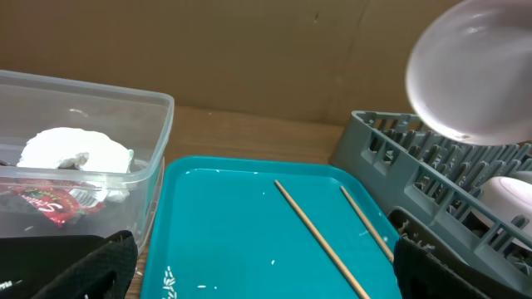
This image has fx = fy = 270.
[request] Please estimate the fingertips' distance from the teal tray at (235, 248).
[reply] roughly 21.3 cm
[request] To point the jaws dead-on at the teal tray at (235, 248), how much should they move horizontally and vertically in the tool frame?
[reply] left 3.3 cm, down 15.2 cm
